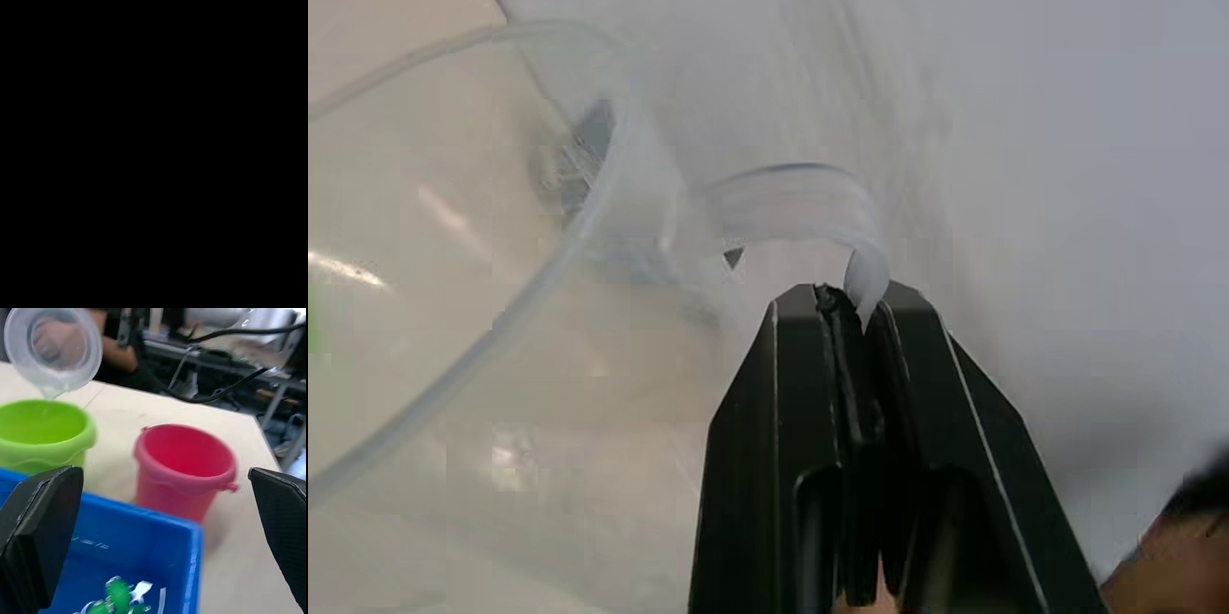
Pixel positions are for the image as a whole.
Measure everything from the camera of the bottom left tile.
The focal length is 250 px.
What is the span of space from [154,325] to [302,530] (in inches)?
9.95

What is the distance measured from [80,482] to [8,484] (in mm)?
147

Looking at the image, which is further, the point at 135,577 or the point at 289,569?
the point at 135,577

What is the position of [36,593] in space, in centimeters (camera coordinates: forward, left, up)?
(6.2, 2.9, -3.3)

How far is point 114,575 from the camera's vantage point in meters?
0.208

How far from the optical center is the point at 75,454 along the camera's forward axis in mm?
245

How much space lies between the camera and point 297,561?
66mm

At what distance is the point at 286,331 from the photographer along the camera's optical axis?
0.239 metres

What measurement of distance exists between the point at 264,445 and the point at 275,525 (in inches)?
18.43

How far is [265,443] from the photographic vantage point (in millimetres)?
511

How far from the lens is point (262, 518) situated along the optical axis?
3.37 inches

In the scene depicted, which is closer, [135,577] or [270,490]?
[270,490]

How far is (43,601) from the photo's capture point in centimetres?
6.3

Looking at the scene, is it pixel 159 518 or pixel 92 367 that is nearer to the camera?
pixel 159 518

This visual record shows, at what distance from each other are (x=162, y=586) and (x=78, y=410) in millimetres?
202

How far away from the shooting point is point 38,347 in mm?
246

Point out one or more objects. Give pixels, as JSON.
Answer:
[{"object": "tilted cup", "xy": [52, 347]}]

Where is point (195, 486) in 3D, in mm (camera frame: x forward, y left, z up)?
(221, -38, -23)
